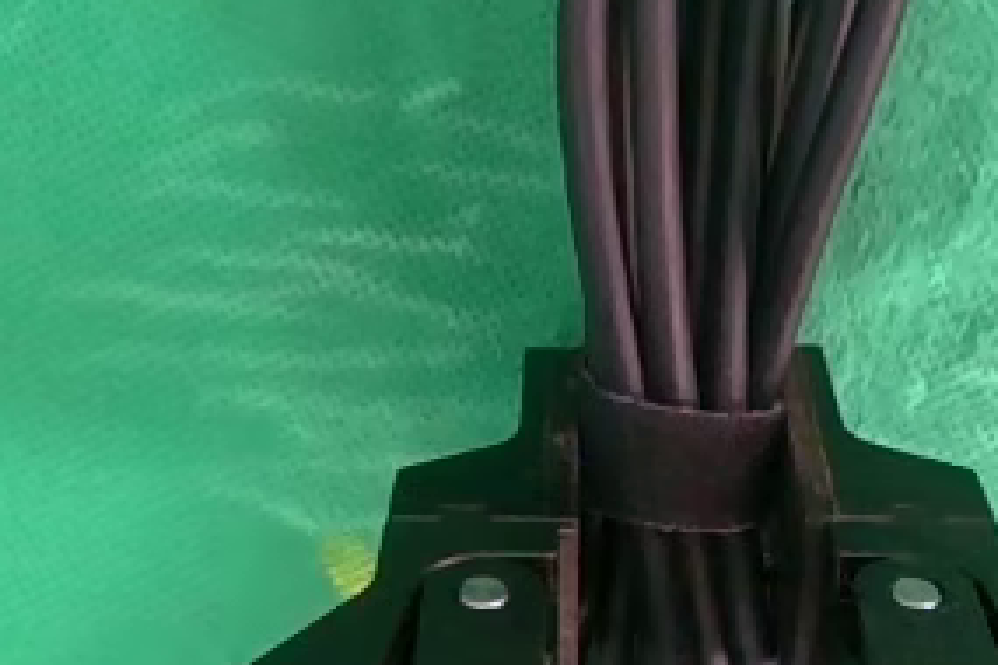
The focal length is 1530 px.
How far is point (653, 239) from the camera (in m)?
0.14
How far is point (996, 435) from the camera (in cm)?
16.8
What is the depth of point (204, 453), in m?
0.18
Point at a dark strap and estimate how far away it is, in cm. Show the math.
Position in the image: (677, 467)
Endpoints: (664, 526), (681, 412)
Span in the image = √((681 − 664)² + (526 − 412)²) = 115 px
Real span ≈ 1.1 cm
Depth = focal length × real span ÷ span in the image = 1530 × 1.1 ÷ 115 = 14.6 cm
